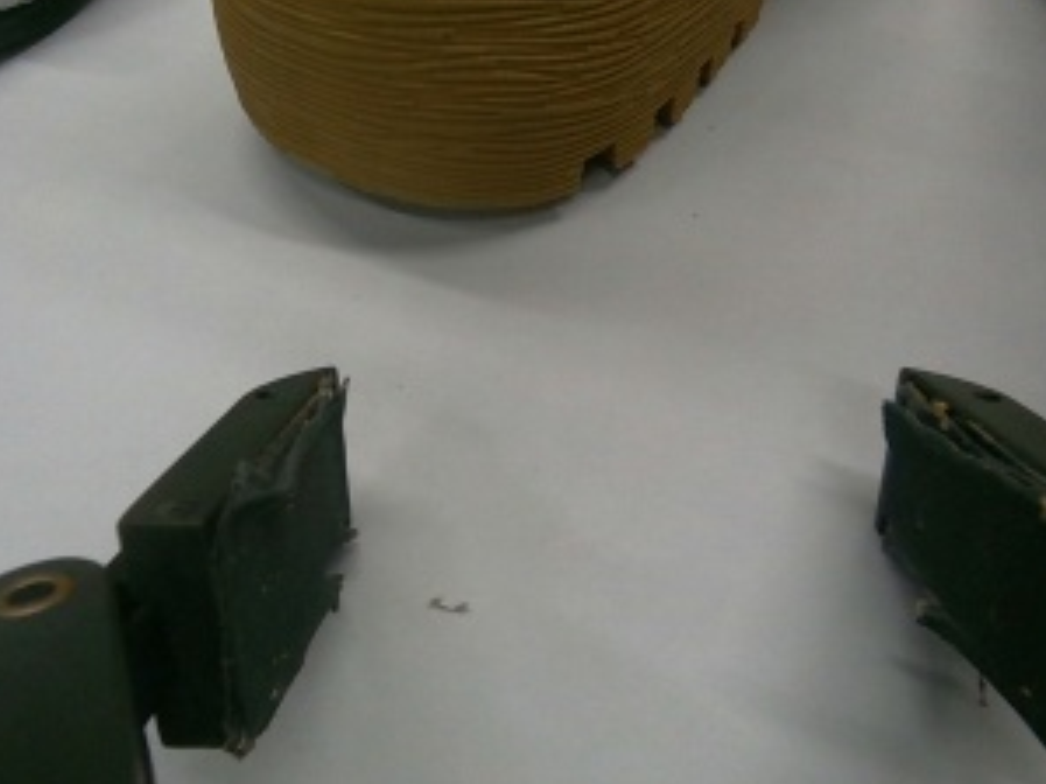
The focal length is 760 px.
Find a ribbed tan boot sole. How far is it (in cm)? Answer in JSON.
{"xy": [449, 75], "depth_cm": 11.5}
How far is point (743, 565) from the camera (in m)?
0.103
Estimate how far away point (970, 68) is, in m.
0.168
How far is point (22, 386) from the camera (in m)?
0.119
